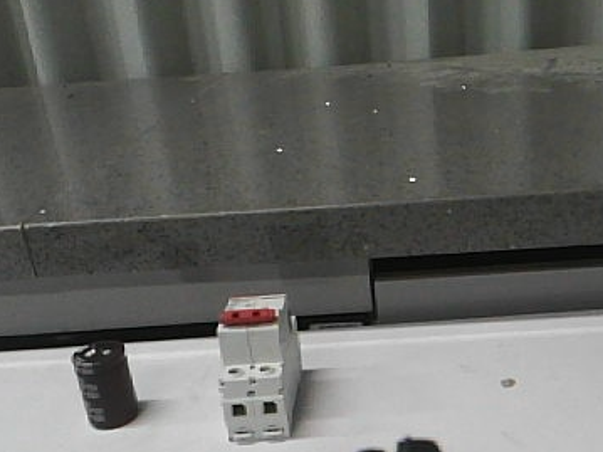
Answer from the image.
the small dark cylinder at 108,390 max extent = 5.2 cm
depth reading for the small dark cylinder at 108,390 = 48.9 cm
